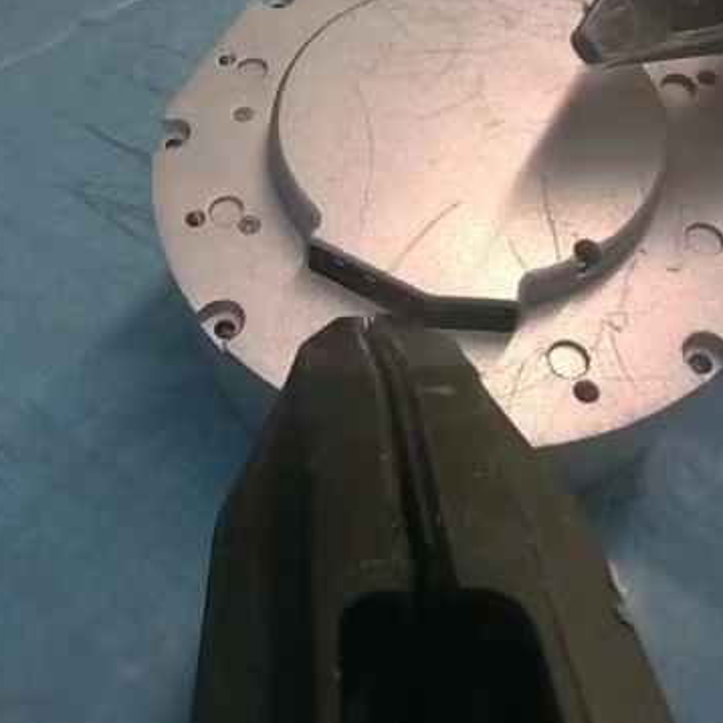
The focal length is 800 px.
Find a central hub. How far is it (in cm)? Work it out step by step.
Location: (465, 168)
Endpoints: (283, 83), (647, 210)
Apparent span = √((647 - 283)² + (210 - 83)²) = 386 px
Actual span ≈ 5.7 cm
Distance from the camera = focal length · actual span / apparent span = 800 · 5.7 / 386 = 11.8 cm
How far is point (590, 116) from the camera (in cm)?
11.9
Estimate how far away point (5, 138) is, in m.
0.191
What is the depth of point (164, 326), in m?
0.150
